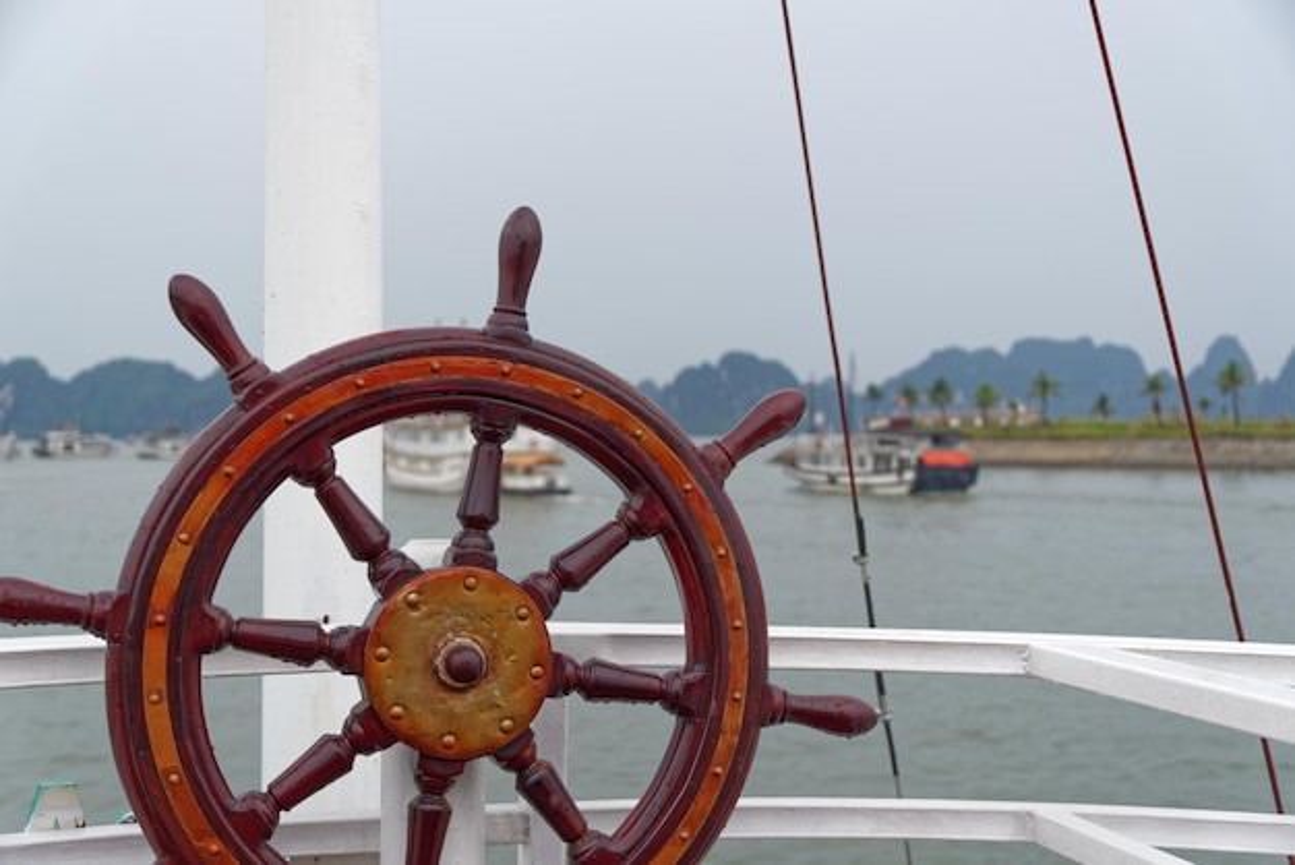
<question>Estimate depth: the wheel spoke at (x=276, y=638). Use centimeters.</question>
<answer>The wheel spoke at (x=276, y=638) is at a depth of 242 centimeters.</answer>
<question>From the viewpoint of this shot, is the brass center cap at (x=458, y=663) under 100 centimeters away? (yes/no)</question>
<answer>No</answer>
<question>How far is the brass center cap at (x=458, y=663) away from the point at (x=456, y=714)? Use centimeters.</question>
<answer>The point at (x=456, y=714) lies at a distance from the brass center cap at (x=458, y=663) of about 6 centimeters.</answer>
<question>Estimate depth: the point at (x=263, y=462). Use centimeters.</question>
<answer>The camera depth at the point at (x=263, y=462) is 237 centimeters.</answer>
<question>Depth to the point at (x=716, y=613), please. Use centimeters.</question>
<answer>From the lens, the point at (x=716, y=613) is about 245 centimeters away.</answer>
